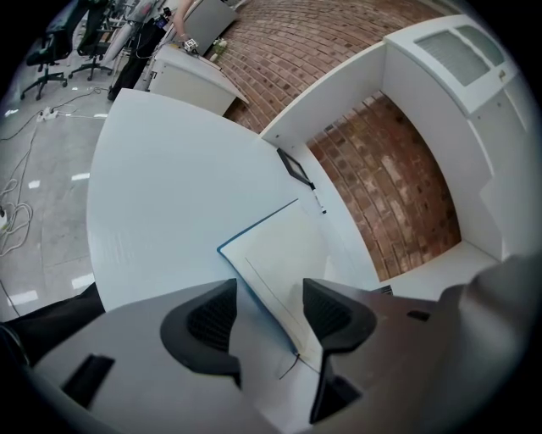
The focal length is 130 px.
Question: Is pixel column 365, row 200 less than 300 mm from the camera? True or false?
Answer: False

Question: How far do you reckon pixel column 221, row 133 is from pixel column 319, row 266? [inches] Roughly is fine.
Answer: 12 in

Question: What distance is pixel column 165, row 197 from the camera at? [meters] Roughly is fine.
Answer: 0.10 m

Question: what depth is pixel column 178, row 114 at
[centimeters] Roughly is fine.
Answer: 15 cm

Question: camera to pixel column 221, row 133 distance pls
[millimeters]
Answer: 213 mm

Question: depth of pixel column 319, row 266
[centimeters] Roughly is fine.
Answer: 22 cm

